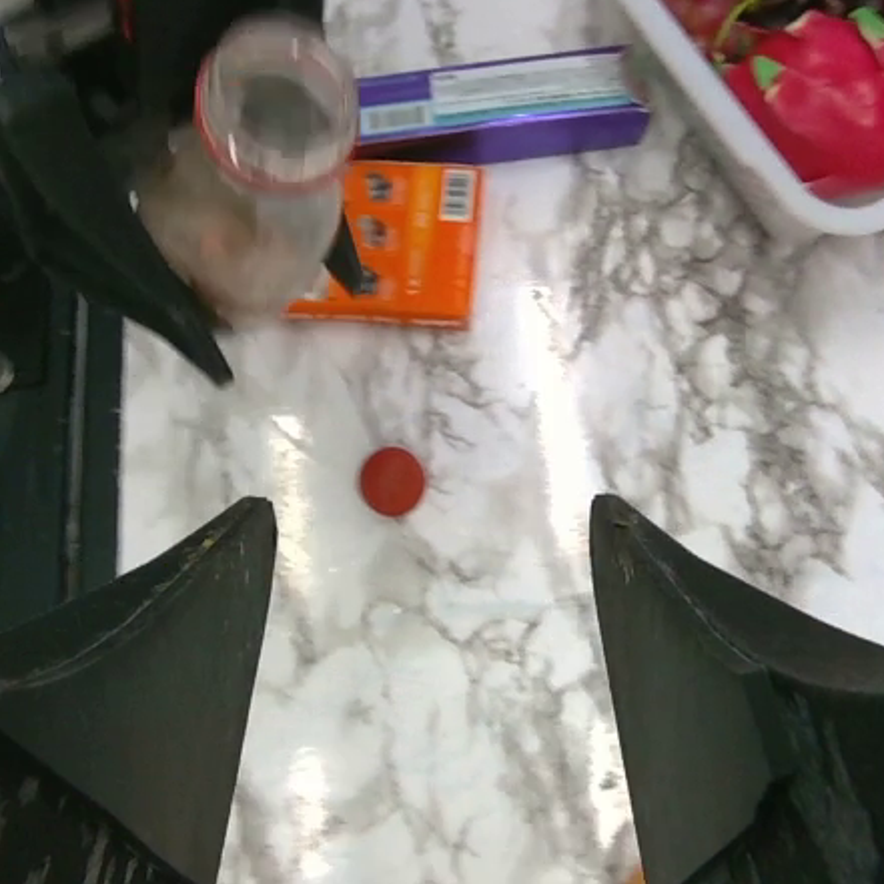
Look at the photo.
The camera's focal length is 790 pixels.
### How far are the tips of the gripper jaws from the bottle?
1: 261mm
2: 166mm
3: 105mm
3: 105mm

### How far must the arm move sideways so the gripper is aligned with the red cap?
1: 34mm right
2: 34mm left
2: 34mm left

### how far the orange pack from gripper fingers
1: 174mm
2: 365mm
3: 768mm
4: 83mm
2: 365mm

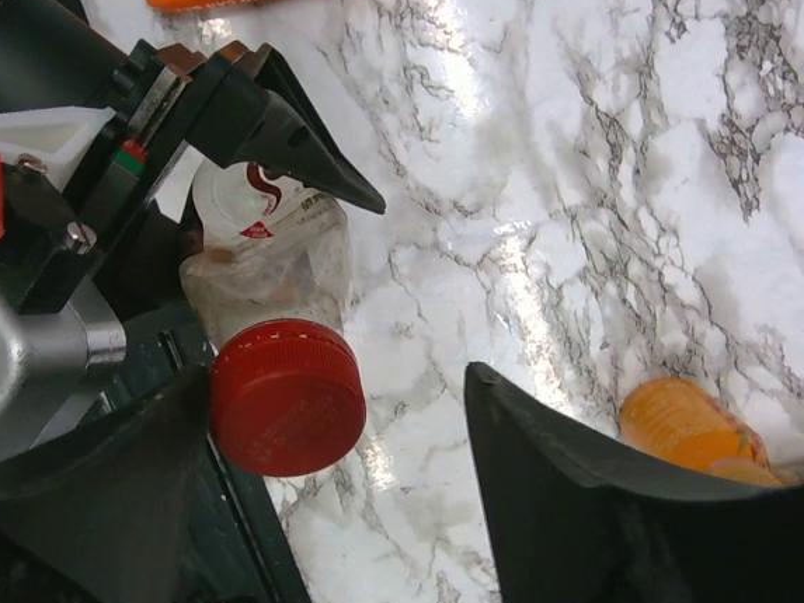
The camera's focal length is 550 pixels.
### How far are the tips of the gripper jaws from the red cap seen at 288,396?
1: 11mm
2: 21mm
2: 21mm

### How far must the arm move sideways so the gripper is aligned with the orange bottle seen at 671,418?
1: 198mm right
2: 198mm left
1: 198mm right

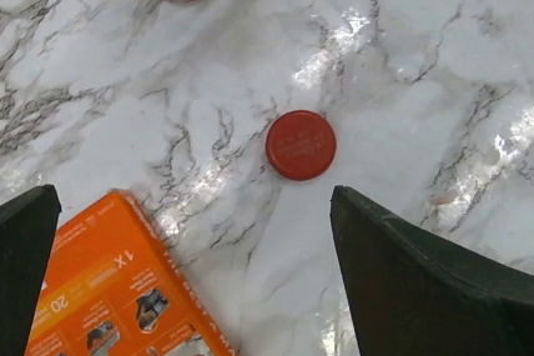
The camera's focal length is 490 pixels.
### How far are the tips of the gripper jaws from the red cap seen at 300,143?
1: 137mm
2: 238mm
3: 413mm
1: 137mm

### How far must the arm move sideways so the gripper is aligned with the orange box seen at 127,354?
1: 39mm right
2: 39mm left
2: 39mm left

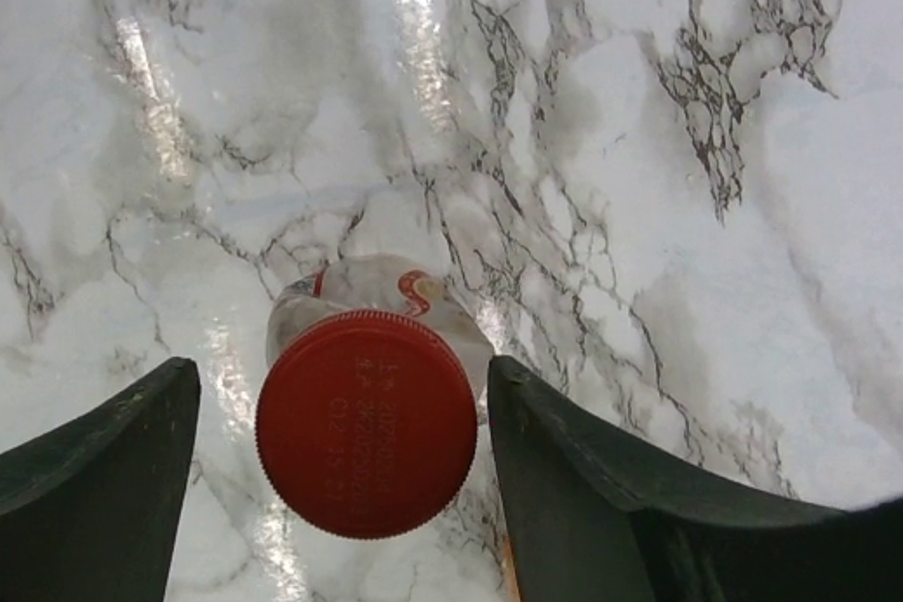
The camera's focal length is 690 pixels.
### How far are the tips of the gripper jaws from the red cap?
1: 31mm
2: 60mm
1: 31mm

